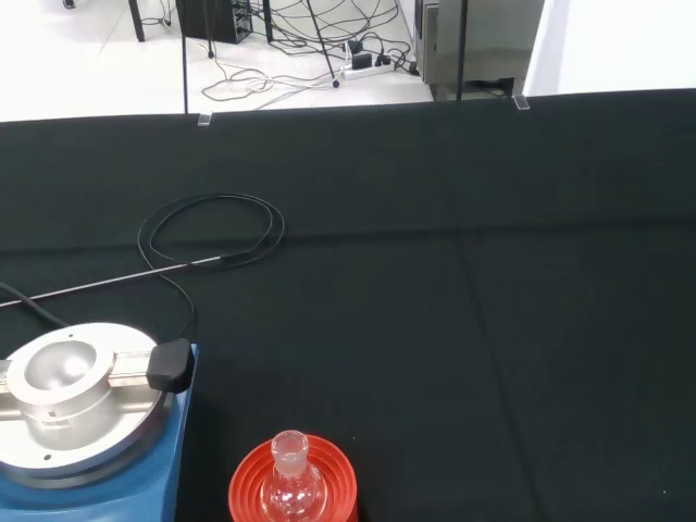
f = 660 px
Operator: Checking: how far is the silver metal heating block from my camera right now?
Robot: 46.7 cm
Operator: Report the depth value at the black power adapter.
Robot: 276.3 cm
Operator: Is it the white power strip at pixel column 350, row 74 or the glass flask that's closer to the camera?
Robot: the glass flask
